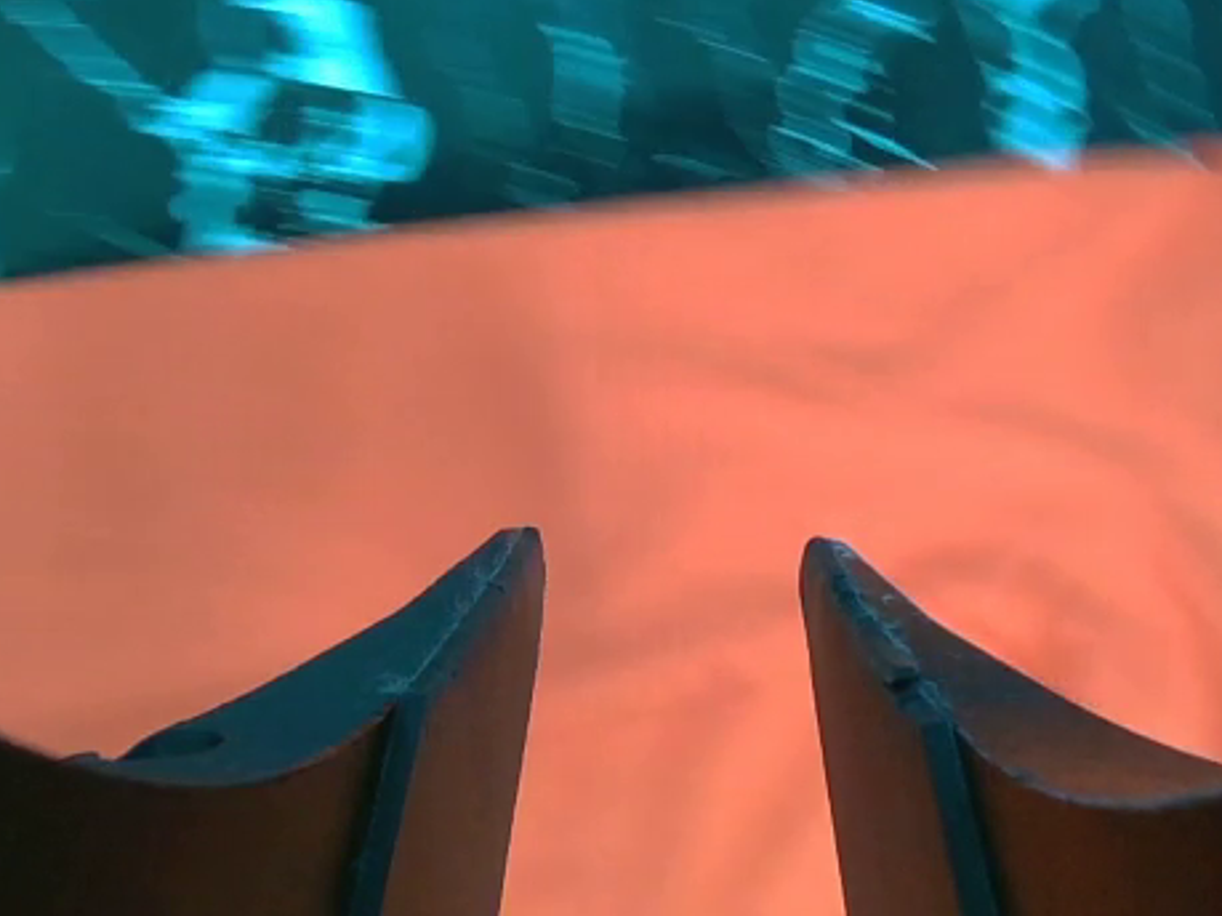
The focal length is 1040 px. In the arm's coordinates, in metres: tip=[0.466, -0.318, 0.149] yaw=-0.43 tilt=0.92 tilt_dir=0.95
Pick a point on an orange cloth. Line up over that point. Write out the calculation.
Orange cloth: pixel (1170, 424)
Going straight down, the gripper lands at: (559, 524)
Gap right in the picture ≈ 0.182 m
Gap up in the picture ≈ 0.030 m
Picture right, in the arm's axes = (cos(yaw), sin(yaw)) = (cos(-0.43), sin(-0.43)) = (0.909, -0.417)
Picture up, in the arm's axes = (-sin(yaw), cos(yaw)) = (0.417, 0.909)
Move = gap right × picture right + gap up × picture up = 0.182 × (0.909, -0.417) + 0.030 × (0.417, 0.909) = (0.178, -0.049) m
New position = tip + move = (0.466, -0.318) + (0.178, -0.049) = (0.644, -0.367) m
Length of the move = √(0.178² + (-0.049)²) = 0.185 m
Lined up already (within 0.02 m)? 0.185 ≥ 0.02, so no
